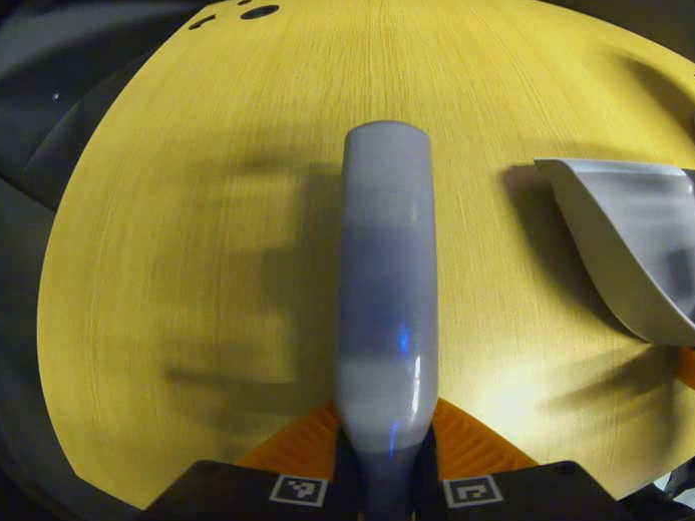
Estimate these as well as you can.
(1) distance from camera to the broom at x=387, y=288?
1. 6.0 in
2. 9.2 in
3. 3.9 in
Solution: 3.
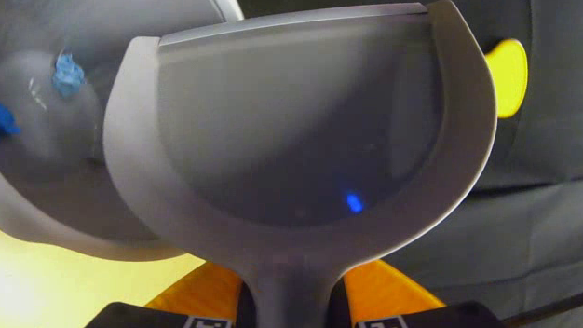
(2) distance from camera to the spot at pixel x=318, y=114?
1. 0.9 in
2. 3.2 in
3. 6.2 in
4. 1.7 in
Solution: 3.
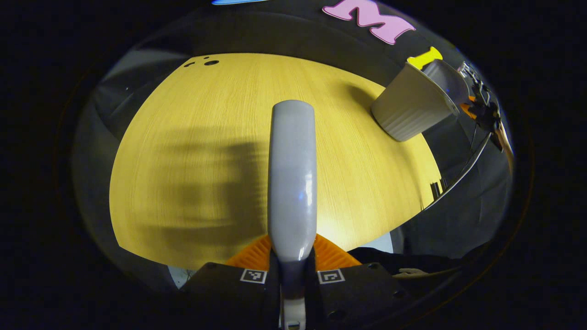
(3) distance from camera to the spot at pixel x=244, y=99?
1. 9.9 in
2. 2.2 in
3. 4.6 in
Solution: 1.
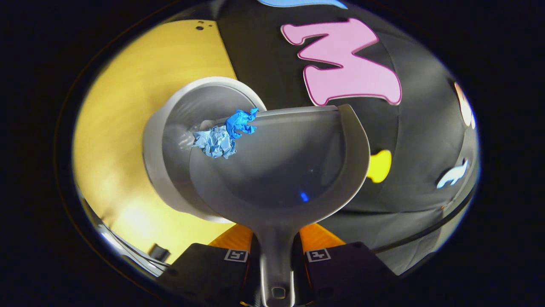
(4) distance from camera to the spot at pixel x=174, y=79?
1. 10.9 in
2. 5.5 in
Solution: 1.
